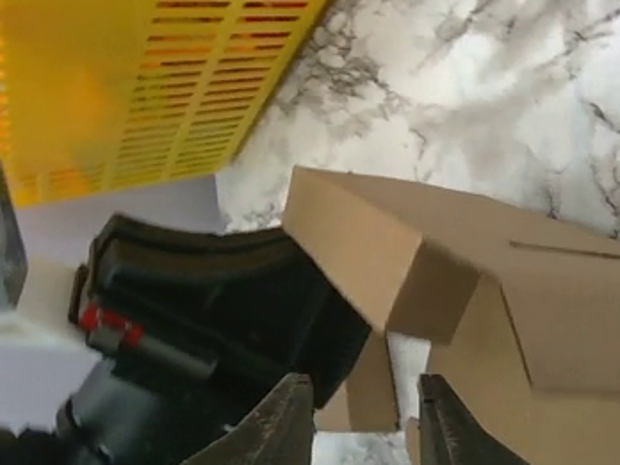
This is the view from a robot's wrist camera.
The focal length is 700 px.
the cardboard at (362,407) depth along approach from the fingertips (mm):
139
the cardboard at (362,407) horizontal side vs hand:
left
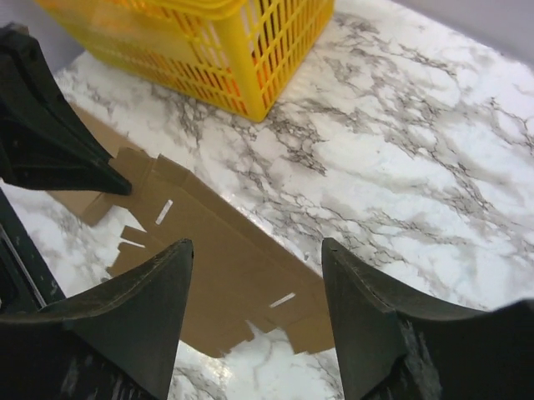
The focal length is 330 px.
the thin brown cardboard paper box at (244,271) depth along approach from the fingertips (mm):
47
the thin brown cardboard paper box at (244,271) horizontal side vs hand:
left
